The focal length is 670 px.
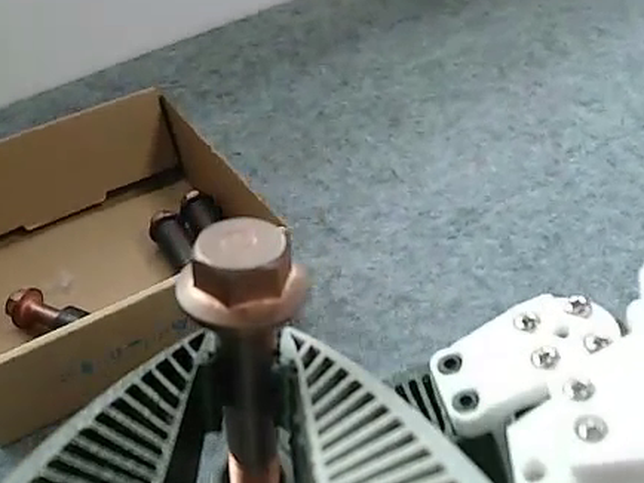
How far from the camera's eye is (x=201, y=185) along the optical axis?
1.275 feet

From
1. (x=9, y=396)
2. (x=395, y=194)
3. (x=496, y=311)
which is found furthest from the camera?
(x=395, y=194)

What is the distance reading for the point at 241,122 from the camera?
446 millimetres

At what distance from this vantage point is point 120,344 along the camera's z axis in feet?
0.932

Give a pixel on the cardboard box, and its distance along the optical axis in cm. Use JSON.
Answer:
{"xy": [79, 375], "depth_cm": 28.0}

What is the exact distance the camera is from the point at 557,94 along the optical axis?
18.40 inches

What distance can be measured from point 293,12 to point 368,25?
0.222 feet

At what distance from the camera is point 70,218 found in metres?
0.375

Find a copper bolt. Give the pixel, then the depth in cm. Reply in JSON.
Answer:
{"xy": [242, 292], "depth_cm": 9.9}

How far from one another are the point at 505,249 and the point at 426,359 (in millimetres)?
86

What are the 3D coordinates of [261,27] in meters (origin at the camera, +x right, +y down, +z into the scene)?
(-0.049, -0.175, 0.545)

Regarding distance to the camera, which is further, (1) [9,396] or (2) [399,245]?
(2) [399,245]

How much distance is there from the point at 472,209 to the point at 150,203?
0.184m

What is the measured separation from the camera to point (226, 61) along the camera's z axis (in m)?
0.505

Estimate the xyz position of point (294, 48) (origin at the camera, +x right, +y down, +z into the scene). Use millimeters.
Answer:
(-21, -151, 520)

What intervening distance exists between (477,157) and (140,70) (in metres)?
0.258

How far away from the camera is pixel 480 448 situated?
147 mm

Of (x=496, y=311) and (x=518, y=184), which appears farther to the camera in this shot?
(x=518, y=184)

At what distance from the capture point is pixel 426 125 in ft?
1.449
